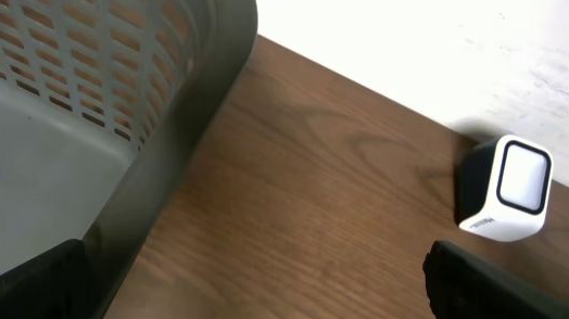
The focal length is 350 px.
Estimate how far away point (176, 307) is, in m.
0.35
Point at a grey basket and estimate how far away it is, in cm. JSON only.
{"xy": [70, 35], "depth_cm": 25.4}
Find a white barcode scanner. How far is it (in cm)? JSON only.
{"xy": [504, 173], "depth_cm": 43.8}
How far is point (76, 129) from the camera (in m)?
0.37
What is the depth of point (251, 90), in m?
0.48
